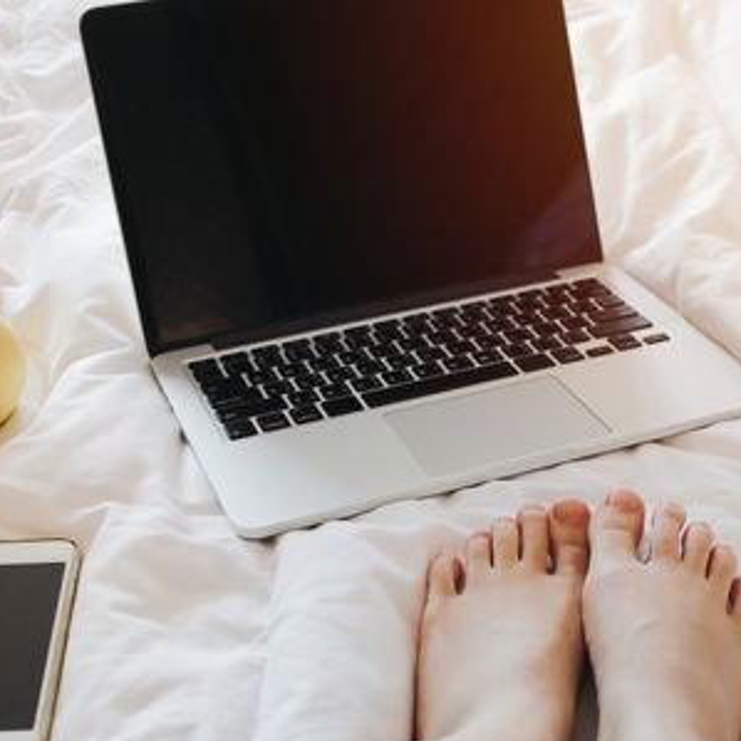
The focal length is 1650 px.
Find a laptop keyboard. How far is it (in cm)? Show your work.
Position in the image: (417, 355)
Endpoints: (209, 395), (640, 315)
Size in pixels = √((640 - 209)² + (395 - 315)²) = 438 px
True size ≈ 26.7 cm
Distance = focal length · true size / size in pixels = 1650 · 26.7 / 438 = 100.6 cm
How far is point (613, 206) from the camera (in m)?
1.155
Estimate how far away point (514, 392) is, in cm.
98.7
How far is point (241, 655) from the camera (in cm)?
83.7
